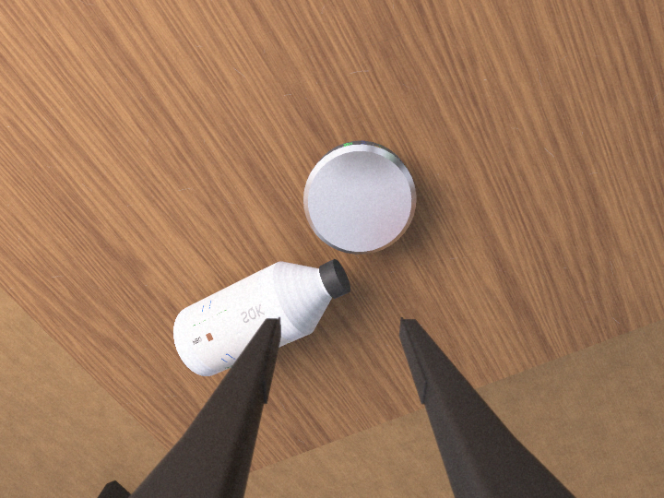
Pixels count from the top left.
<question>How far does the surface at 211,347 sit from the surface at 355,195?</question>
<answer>6.6 in</answer>
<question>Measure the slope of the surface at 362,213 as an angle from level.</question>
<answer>0°</answer>
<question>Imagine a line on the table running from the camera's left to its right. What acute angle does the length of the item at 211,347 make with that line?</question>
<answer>29°</answer>
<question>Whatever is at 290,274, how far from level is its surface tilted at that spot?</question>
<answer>73°</answer>
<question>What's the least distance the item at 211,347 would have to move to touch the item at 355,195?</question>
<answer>0.4 in</answer>
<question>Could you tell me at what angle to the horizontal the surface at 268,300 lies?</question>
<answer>34°</answer>
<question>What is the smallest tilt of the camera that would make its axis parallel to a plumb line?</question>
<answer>23°</answer>
